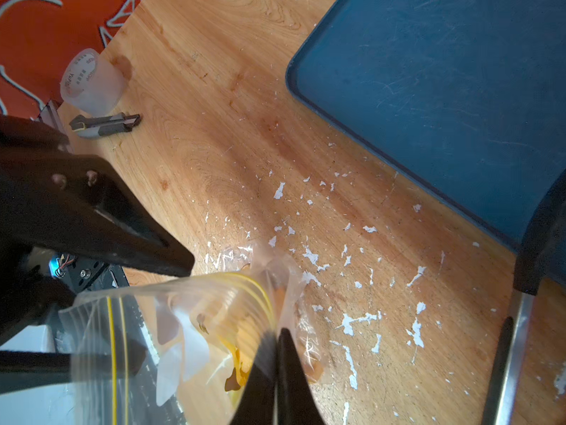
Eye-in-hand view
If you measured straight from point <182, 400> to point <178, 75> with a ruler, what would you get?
about 40.9 cm
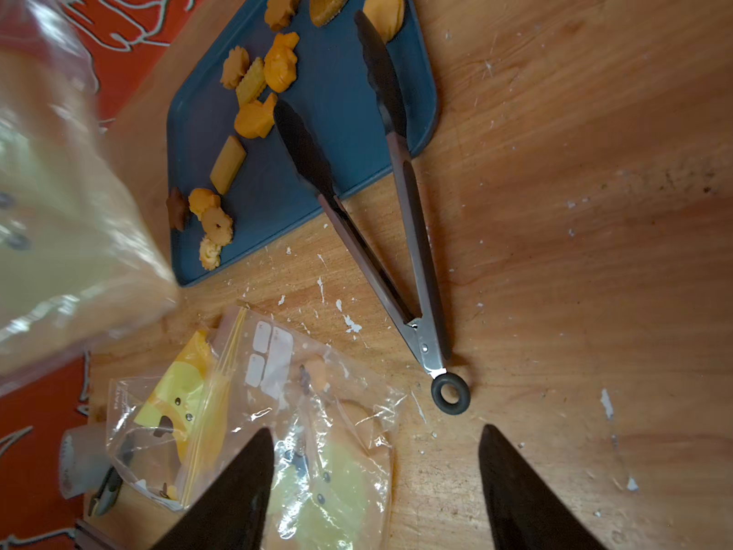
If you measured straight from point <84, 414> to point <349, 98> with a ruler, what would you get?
about 75.6 cm
